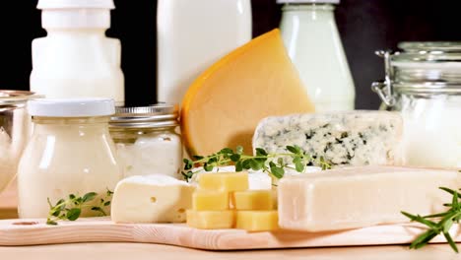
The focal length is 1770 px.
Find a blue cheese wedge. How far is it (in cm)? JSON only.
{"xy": [335, 136], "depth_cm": 171.7}
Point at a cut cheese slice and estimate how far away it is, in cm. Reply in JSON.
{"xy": [241, 96], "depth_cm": 181.0}
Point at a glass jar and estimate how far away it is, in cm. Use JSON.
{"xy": [66, 155], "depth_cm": 161.1}
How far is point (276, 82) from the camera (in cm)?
181.9
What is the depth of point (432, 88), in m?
1.77
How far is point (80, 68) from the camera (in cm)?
181.4
